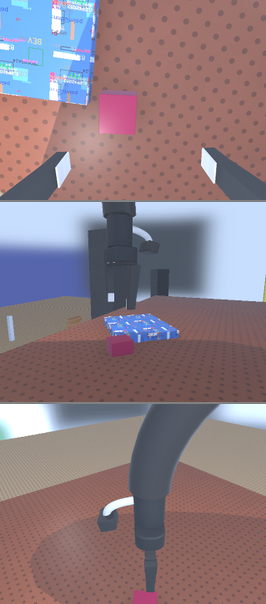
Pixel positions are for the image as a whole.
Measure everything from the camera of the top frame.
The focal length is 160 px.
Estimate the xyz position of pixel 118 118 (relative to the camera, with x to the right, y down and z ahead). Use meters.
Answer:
(-0.019, 0.025, 0.209)

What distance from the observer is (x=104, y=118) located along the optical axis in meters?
0.208

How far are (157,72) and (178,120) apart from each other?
0.080 m

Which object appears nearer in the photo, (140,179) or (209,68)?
(209,68)

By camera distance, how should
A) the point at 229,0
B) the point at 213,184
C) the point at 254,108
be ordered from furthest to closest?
the point at 213,184, the point at 254,108, the point at 229,0

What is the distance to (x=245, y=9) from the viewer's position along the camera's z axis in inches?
8.32

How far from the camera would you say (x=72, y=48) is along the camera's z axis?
7.82 inches

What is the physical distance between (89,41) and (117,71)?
54mm

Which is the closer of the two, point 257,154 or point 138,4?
point 138,4

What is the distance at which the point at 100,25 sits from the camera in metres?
0.215

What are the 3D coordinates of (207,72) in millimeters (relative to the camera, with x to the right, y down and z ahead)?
(106, -40, 229)

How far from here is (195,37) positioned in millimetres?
218

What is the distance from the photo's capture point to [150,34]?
217 millimetres

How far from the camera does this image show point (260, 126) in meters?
0.248

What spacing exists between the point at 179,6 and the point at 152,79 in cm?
10.0

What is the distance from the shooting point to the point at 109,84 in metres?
0.232

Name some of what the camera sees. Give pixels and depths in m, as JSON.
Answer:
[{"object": "block", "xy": [117, 112], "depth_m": 0.207}, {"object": "box", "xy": [48, 49], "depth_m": 0.199}]
